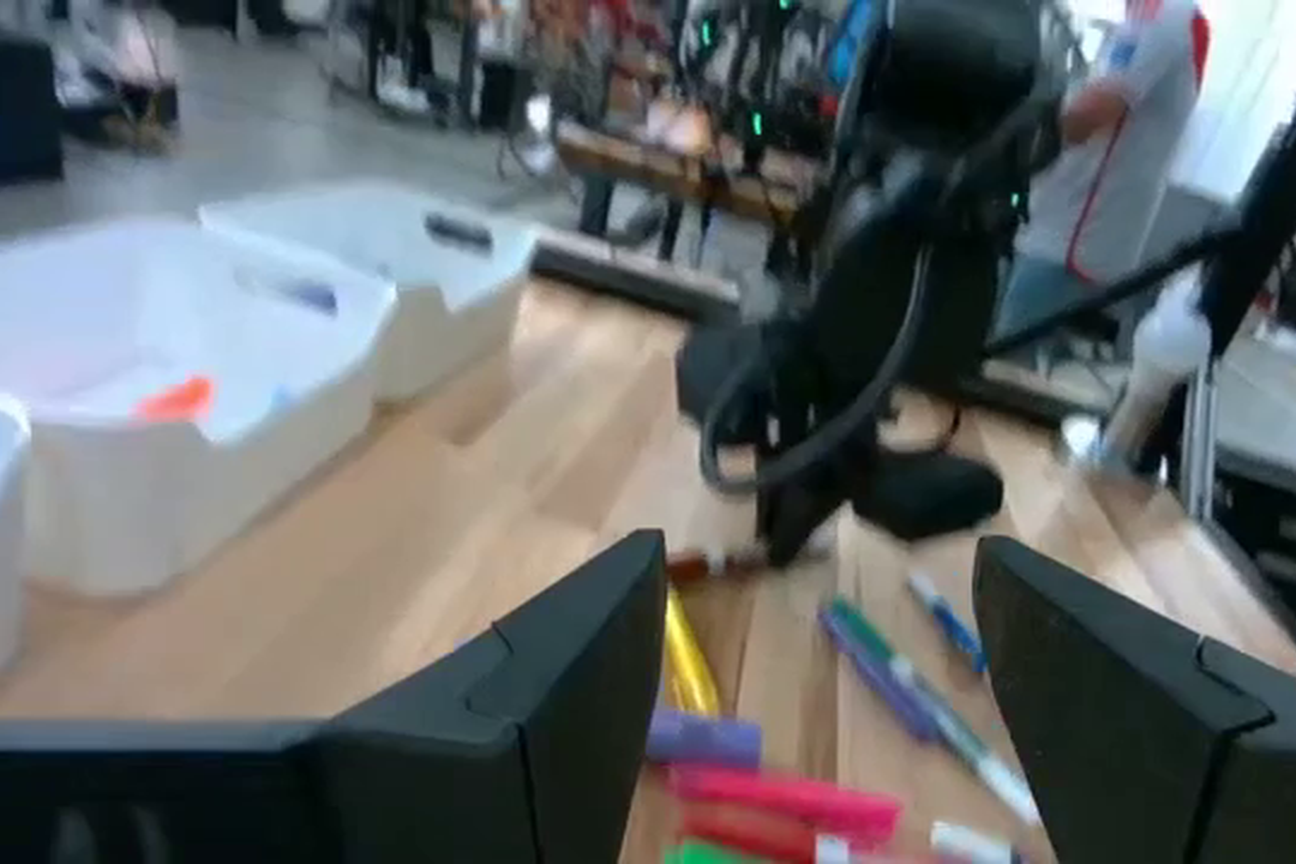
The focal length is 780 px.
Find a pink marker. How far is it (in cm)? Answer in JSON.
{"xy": [853, 814], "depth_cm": 28.4}
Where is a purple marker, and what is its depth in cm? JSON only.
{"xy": [891, 692], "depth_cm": 35.3}
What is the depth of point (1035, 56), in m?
0.305
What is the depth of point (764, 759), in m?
0.304
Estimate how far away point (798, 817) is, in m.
0.284
